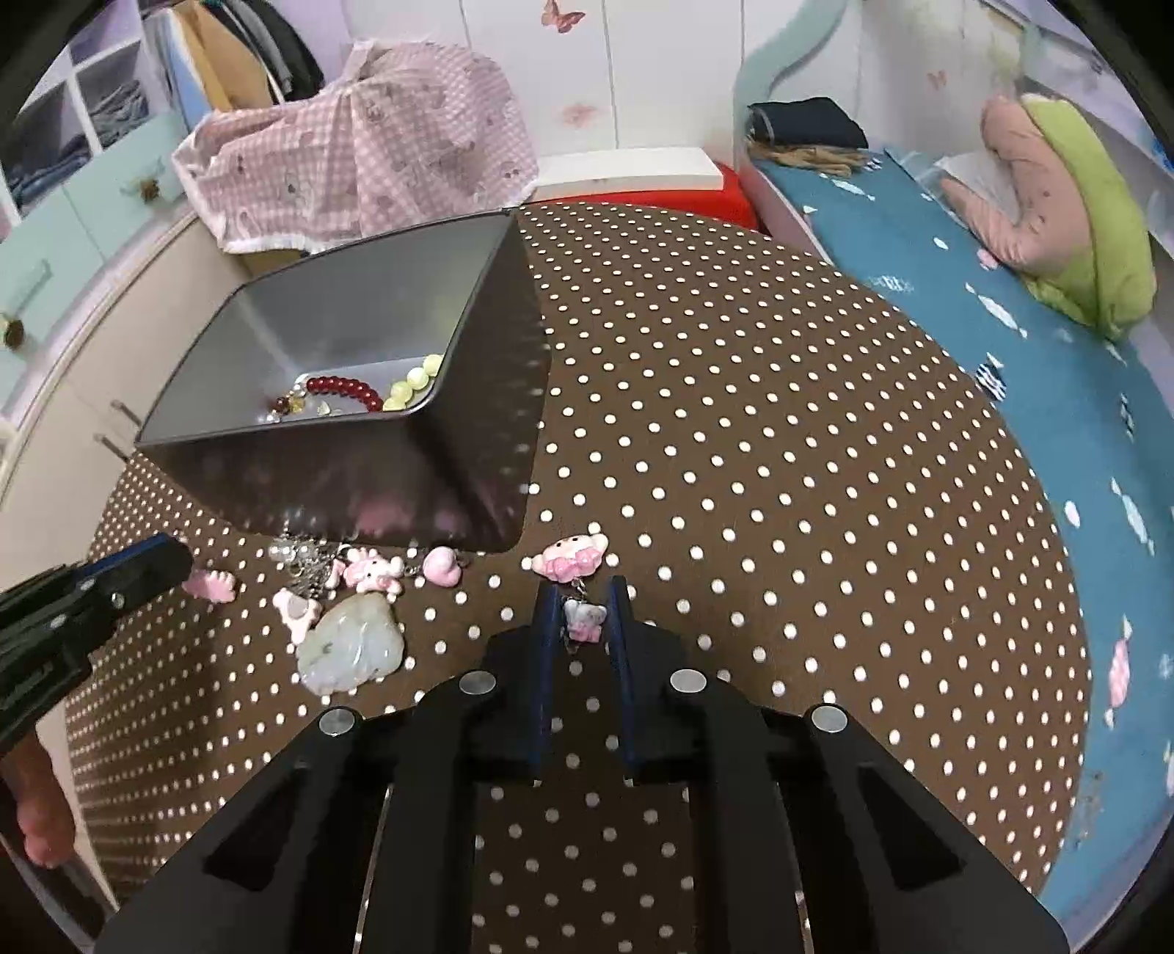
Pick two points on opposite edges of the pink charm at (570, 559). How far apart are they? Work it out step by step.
Actual size ≈ 2.3 cm
Endpoints: (534, 572), (605, 548)
Size in the image = √((605 - 534)² + (572 - 548)²) = 75 px
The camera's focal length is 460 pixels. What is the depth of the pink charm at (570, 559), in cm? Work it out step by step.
Distance from the camera = focal length × actual size / size in the image = 460 × 2.3 / 75 = 14.1 cm
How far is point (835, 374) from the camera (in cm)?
16.3
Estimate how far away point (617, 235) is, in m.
0.238
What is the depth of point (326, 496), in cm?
11.9
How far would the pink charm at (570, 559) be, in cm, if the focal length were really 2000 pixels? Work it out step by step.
Distance from the camera = focal length × actual size / size in the image = 2000 × 2.3 / 75 = 61.3 cm
